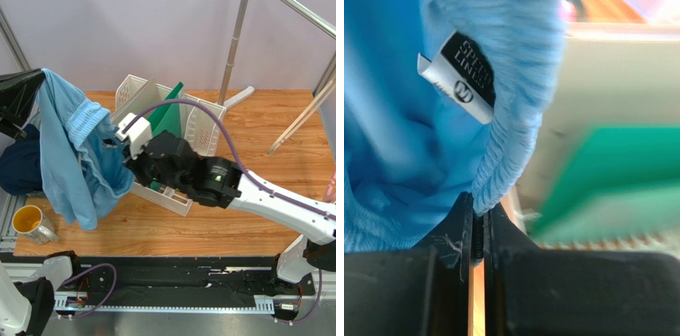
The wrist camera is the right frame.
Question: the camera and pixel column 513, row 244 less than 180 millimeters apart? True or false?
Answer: True.

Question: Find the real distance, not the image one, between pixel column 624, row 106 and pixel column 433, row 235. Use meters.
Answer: Approx. 0.257 meters.

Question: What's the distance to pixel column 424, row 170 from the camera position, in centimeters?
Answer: Approx. 17.3 centimeters.

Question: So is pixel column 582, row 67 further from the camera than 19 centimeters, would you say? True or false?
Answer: True.

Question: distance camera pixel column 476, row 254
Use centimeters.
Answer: Approx. 9.7 centimeters.

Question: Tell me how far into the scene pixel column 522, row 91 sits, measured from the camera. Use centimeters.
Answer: Approx. 9.3 centimeters.

